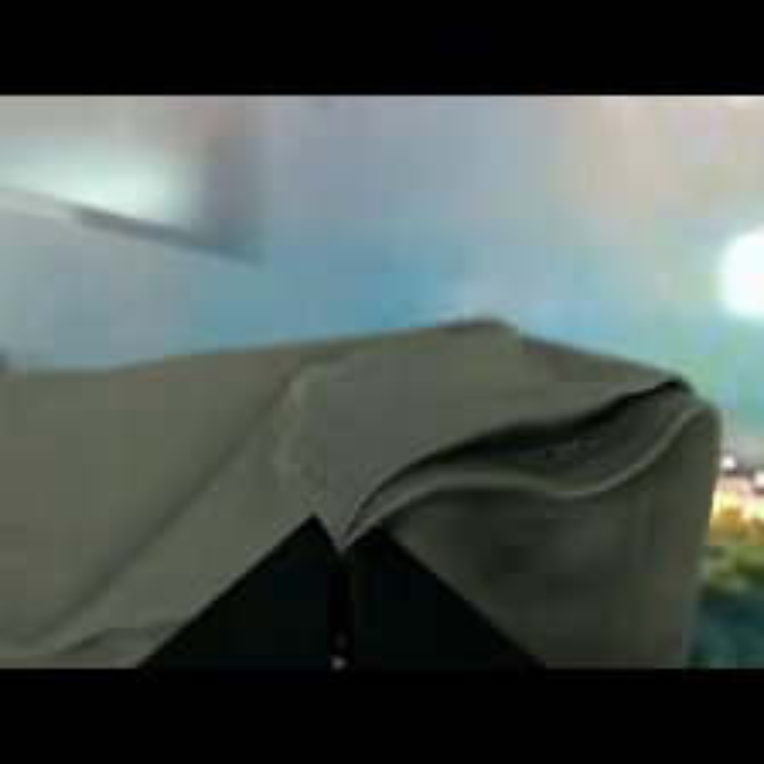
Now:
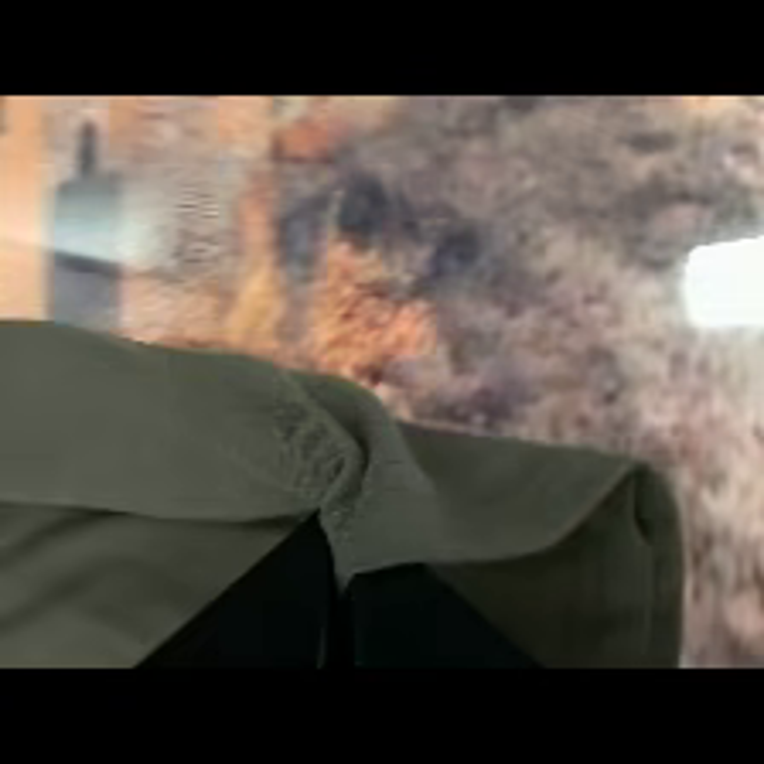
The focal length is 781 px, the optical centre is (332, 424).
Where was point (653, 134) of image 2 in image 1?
out of view
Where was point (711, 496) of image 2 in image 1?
out of view
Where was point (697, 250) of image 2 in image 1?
out of view
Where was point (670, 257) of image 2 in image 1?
out of view
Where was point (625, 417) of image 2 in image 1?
out of view
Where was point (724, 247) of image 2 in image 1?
out of view
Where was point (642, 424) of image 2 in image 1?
out of view
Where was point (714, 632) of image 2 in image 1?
out of view
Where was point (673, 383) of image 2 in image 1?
out of view
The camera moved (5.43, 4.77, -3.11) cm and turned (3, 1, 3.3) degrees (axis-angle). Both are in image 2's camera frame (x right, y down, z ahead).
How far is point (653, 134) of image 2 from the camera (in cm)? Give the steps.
Same point in image 1: out of view, so can't triangulate
Depth by eye ≈ 22.5 cm
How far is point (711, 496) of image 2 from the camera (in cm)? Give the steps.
Same point in image 1: out of view, so can't triangulate
Depth by eye ≈ 20.6 cm
